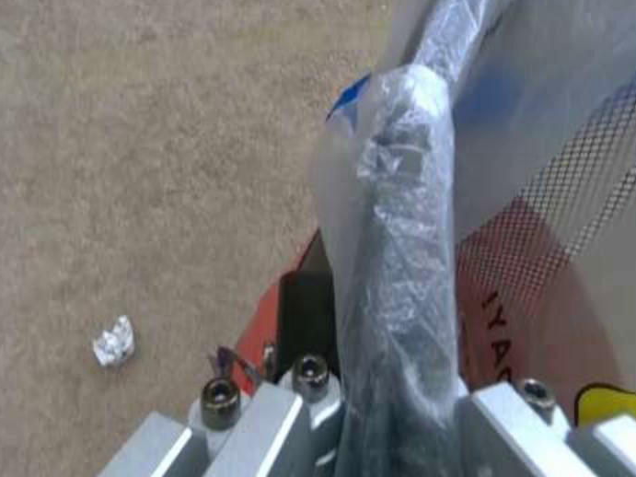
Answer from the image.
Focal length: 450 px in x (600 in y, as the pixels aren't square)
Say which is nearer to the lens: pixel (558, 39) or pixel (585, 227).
pixel (558, 39)
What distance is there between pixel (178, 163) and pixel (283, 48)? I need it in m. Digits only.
0.176
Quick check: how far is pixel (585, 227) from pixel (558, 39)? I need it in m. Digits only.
0.084
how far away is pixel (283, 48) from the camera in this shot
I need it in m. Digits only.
0.538
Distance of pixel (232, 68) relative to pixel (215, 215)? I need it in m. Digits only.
0.147
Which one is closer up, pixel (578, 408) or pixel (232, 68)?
pixel (578, 408)
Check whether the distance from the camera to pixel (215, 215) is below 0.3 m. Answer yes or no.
No.
